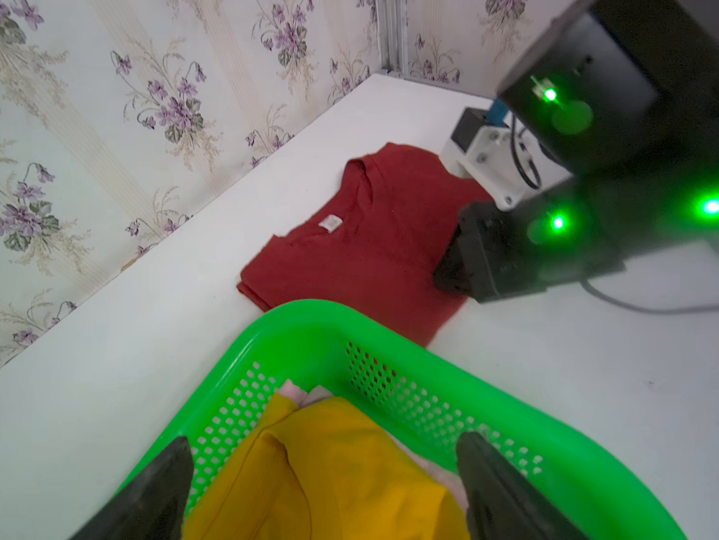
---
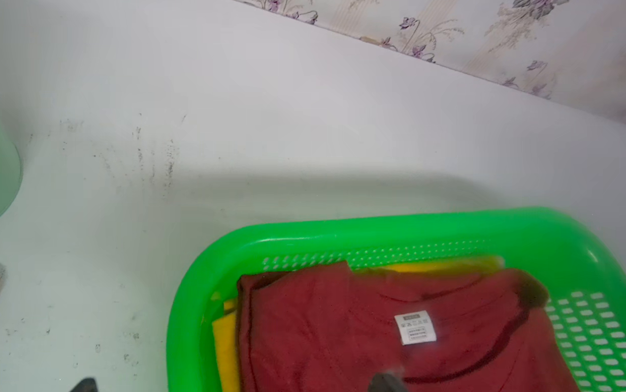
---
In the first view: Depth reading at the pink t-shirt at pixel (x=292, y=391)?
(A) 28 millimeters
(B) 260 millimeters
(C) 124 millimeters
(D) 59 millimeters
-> B
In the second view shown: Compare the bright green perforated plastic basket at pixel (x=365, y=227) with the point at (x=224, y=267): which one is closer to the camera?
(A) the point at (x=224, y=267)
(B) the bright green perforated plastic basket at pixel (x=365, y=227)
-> A
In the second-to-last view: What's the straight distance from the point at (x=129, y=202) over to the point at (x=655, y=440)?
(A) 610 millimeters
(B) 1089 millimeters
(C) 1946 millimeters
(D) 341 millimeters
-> A
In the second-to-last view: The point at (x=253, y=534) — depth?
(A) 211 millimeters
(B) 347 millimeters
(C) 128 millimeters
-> A
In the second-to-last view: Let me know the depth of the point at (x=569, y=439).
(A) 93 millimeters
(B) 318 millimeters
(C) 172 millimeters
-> C
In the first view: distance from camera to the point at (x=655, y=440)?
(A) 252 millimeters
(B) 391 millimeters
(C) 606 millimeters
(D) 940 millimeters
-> A
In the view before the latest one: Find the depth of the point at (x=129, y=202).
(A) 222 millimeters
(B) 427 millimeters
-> B
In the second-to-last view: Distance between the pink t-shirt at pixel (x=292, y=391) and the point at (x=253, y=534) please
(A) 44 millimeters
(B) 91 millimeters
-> B
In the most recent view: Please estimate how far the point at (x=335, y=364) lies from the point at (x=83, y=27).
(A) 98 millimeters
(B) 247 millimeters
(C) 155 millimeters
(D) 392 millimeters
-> D
